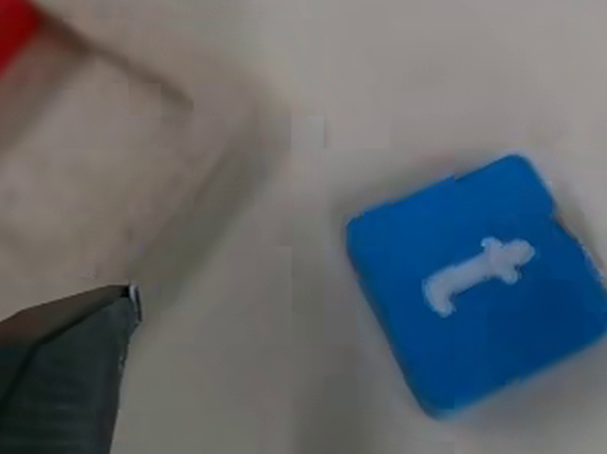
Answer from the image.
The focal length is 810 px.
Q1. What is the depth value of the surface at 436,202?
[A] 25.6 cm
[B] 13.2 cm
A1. B

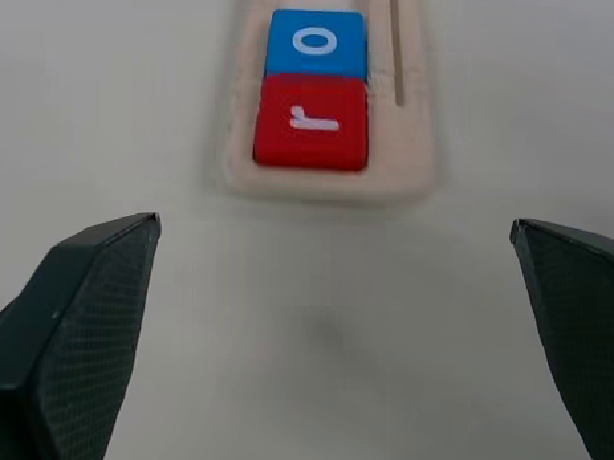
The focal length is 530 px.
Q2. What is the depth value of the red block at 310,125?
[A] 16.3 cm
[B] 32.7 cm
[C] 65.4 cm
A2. A

